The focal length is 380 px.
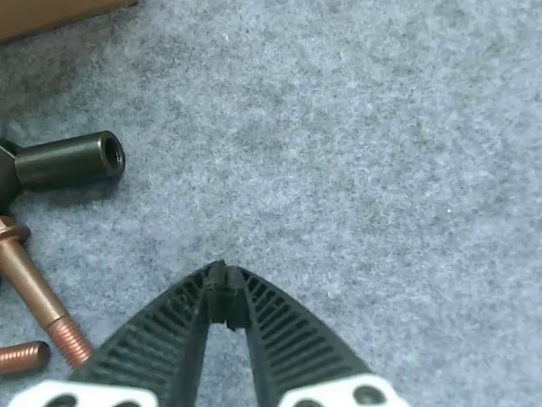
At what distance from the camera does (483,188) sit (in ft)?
0.43

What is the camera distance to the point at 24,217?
153mm

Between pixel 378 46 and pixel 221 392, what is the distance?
0.14 meters

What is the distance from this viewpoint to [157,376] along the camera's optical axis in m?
0.08

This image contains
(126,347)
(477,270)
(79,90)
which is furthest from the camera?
(79,90)

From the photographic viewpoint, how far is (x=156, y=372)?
8.0 centimetres

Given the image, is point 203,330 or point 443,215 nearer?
point 203,330

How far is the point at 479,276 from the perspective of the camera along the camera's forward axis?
129 millimetres

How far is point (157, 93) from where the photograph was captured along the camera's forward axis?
0.502 ft

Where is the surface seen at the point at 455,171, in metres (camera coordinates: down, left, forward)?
(-0.008, -0.066, 0.134)

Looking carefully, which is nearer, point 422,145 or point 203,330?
point 203,330

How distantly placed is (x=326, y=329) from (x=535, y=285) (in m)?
0.08

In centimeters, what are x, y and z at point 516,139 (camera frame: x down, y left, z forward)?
(-1.9, -8.6, 13.3)

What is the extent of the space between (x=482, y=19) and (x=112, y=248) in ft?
0.53

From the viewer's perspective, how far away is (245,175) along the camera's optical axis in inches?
5.65

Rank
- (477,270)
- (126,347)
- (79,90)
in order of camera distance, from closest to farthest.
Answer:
(126,347) → (477,270) → (79,90)

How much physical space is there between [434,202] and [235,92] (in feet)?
0.27

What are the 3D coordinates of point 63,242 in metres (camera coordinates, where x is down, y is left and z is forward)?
(0.018, 0.077, 0.149)

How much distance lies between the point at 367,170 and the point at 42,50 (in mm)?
142

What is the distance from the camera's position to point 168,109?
0.15m

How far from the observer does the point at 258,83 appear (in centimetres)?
14.8

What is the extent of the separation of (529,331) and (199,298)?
10.7cm

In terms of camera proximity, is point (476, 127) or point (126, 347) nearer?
point (126, 347)
